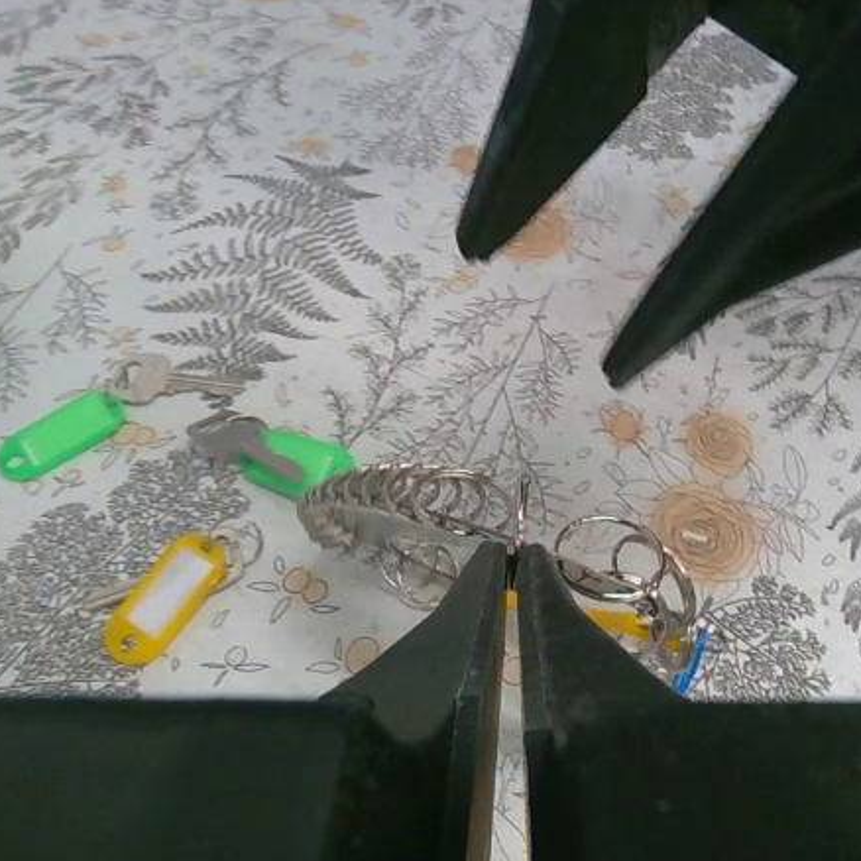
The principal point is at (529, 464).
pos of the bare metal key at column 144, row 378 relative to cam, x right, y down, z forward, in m (-0.153, -0.033, 0.304)
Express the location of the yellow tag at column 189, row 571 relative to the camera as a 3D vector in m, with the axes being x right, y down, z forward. (-0.114, 0.037, 0.258)
